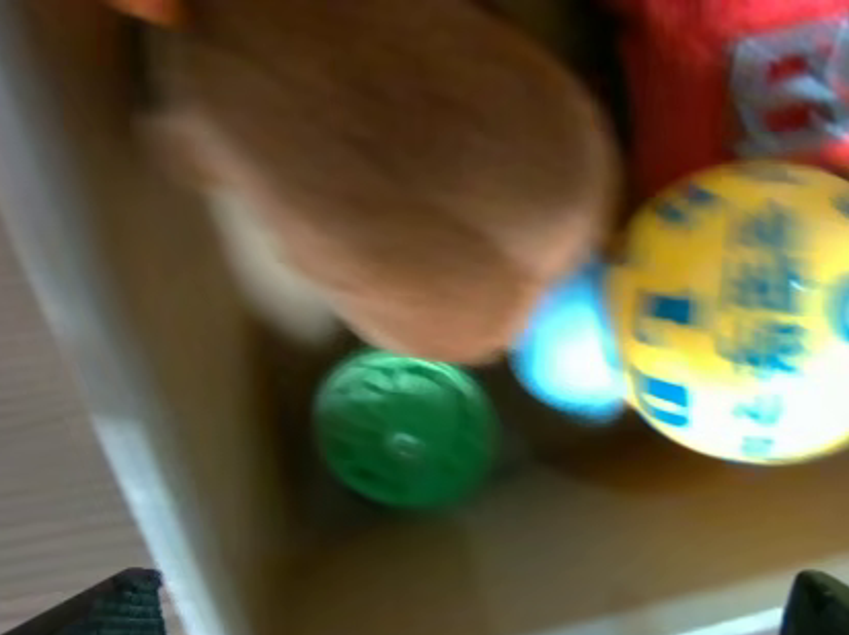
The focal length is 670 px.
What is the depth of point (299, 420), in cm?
22.4
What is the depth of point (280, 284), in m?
0.21
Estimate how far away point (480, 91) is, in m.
0.12
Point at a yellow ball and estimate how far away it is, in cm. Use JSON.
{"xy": [771, 294], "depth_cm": 12.5}
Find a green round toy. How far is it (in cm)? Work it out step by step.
Location: (401, 412)
Edge pixels: (315, 415), (494, 449)
Apparent size = √((494 - 315)² + (449 - 415)²) = 182 px
Actual size ≈ 5.5 cm
Distance = focal length · actual size / apparent size = 670 · 5.5 / 182 = 20.2 cm
